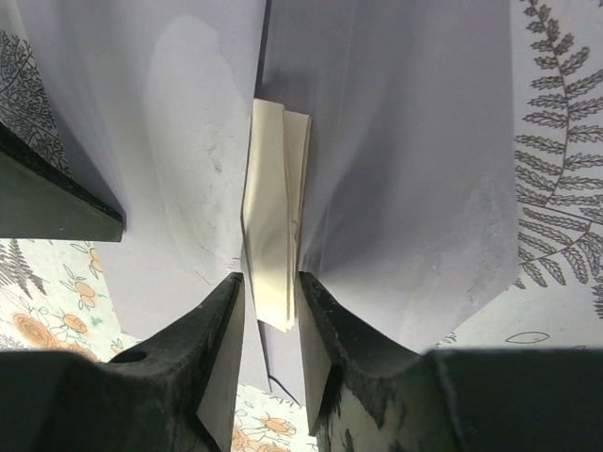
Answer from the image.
Query: What is the depth value of point 419,33 (m)?
Result: 0.097 m.
Query: Where along the depth axis is point 395,44, counting from the camera (m)?
Result: 0.100 m.
Query: Pick the farther one: point 266,285 or point 142,270.
Result: Point 142,270.
